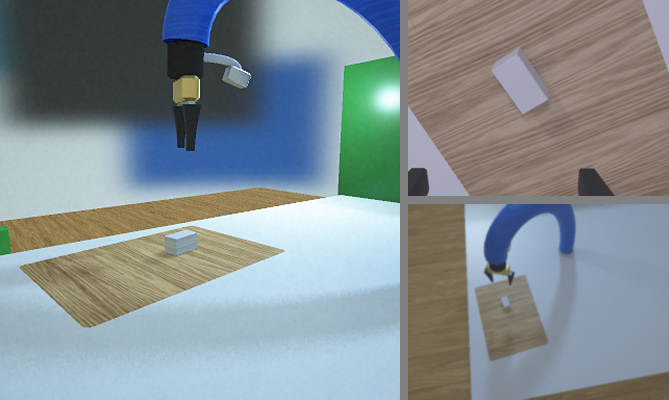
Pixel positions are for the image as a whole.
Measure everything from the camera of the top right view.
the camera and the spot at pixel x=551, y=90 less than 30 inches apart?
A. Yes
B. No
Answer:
A.
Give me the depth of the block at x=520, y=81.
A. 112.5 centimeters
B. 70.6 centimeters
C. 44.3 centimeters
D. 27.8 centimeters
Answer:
D.
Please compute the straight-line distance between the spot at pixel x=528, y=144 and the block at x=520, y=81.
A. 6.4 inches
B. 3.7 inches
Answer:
B.
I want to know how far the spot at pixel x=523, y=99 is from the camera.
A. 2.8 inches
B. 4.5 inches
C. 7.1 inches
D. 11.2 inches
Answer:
D.
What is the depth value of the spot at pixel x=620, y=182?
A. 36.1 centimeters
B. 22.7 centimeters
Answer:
A.
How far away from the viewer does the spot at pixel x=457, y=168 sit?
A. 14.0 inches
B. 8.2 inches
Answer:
A.
